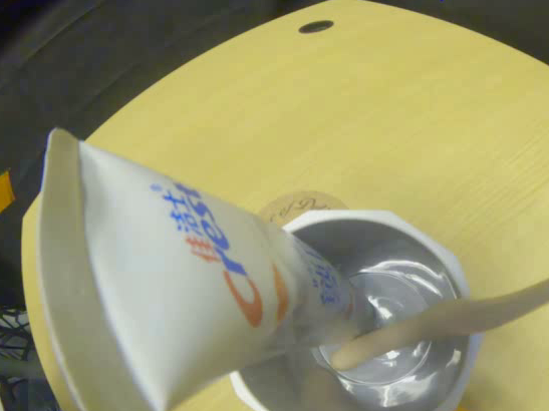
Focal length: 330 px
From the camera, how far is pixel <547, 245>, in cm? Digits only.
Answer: 16.8
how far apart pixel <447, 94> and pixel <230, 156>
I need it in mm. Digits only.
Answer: 230
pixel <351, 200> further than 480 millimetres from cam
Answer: Nope
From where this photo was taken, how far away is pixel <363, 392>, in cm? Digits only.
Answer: 11.0
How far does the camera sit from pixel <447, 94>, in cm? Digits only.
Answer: 28.3
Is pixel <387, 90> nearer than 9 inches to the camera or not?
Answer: Nope
